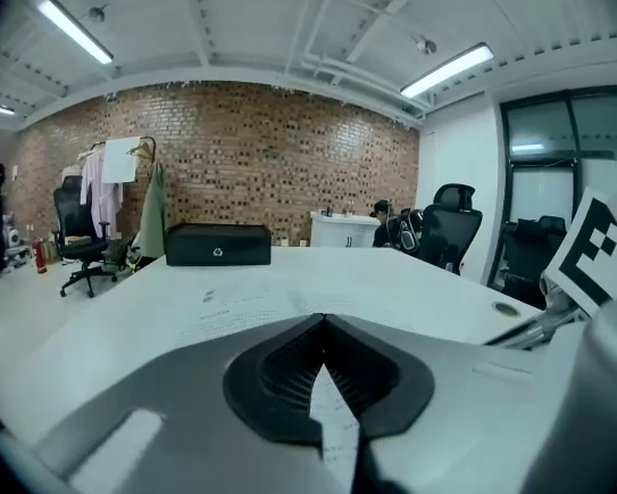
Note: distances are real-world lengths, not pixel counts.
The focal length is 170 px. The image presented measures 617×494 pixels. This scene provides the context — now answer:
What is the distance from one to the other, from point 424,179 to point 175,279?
3.167m

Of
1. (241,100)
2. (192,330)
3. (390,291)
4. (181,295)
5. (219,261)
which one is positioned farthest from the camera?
(241,100)

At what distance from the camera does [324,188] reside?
215.2 centimetres

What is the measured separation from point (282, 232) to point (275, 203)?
38.2 cm

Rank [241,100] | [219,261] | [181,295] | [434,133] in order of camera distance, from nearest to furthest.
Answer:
[181,295] < [219,261] < [241,100] < [434,133]

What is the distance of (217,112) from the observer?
160.0 centimetres

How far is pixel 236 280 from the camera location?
0.317 m

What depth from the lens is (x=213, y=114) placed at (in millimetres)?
1596

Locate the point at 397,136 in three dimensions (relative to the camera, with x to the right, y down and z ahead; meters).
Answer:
(1.391, -1.749, 2.182)

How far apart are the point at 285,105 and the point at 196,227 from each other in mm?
2173

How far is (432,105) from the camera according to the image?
168.0 centimetres

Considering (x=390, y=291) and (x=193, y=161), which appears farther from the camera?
(x=193, y=161)

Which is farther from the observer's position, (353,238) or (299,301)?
(353,238)

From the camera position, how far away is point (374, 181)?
2293mm

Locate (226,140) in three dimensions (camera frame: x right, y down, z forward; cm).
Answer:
(-99.7, -124.1, 173.0)

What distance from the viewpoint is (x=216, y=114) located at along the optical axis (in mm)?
1606

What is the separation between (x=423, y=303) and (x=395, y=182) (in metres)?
2.658

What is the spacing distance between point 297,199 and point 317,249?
1653mm

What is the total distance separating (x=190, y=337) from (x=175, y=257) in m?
0.243

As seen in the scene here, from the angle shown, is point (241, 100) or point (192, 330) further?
point (241, 100)

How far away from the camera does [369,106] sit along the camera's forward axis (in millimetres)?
1907

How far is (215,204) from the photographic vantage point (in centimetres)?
190.4

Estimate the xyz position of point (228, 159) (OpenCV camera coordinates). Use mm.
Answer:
(-960, -1013, 1802)
